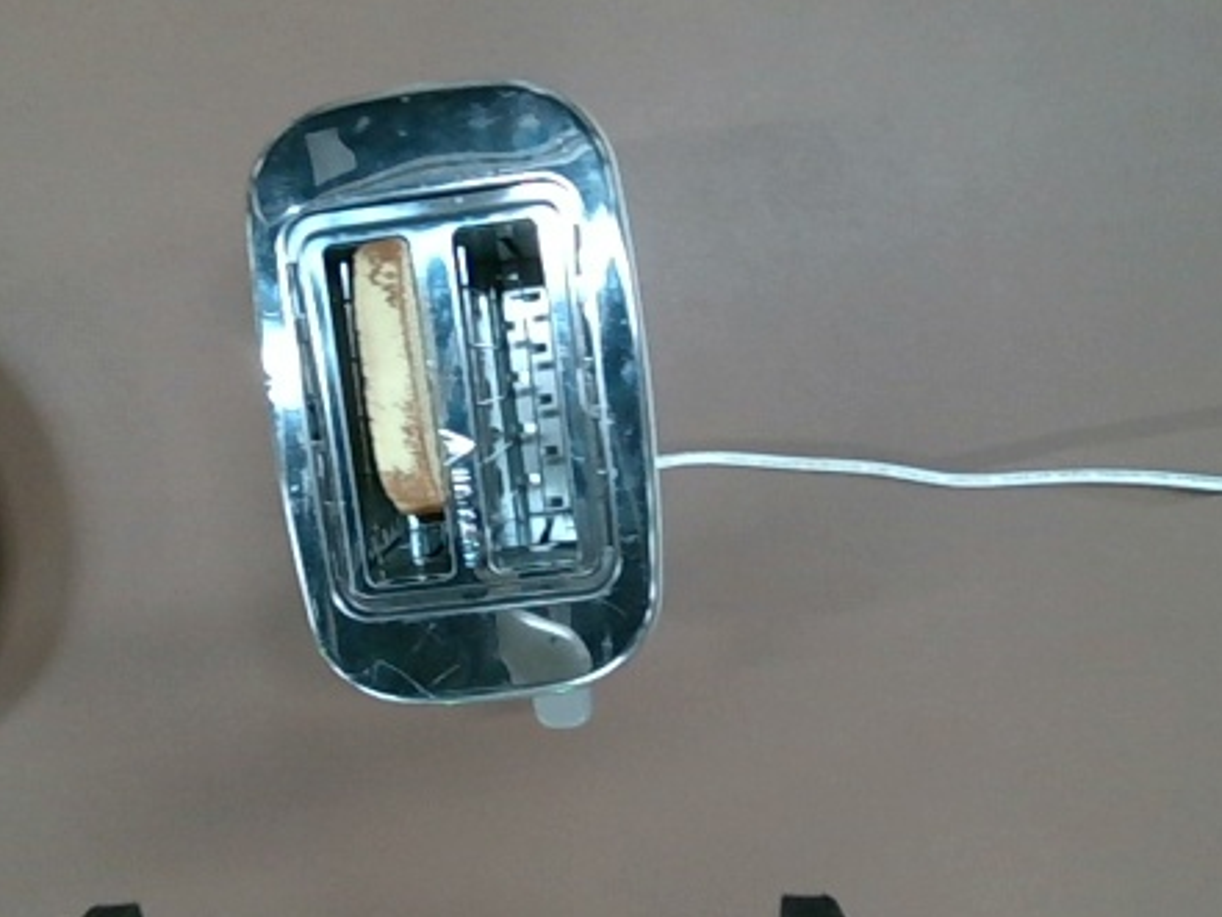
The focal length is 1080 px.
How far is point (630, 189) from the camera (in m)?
0.586
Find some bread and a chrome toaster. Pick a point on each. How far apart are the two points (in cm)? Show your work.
Bread: at (392, 380), depth ≈ 43.7 cm
Chrome toaster: at (586, 414), depth ≈ 43.6 cm
Offset in the image plane ≈ 8.0 cm
Depth offset = 43.7 - 43.6 = 0.1 cm
Straight-line distance = sqrt(offset in the image plane^2 + depth offset^2) = sqrt(8.0^2 + 0.1^2) = 8.0 cm
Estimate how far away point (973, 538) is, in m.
0.602
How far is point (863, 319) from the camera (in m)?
0.589
